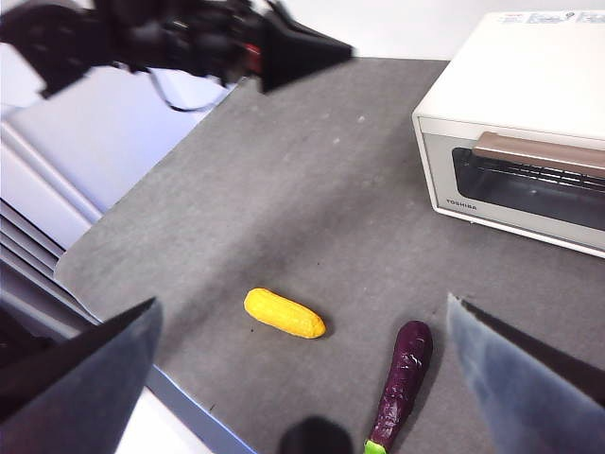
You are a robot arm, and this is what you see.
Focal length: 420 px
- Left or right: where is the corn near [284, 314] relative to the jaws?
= left
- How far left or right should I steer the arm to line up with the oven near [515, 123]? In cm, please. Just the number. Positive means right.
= +20.1
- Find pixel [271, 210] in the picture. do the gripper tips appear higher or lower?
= lower
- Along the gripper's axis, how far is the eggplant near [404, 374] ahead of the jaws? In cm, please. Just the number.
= 26.2
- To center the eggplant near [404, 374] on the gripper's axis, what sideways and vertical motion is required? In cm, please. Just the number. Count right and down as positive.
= [+10.4, +24.8]
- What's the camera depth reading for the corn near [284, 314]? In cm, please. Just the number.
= 57.2
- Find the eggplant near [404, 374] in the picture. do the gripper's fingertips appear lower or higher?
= higher
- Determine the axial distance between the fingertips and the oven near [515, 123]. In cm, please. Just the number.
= 30.9
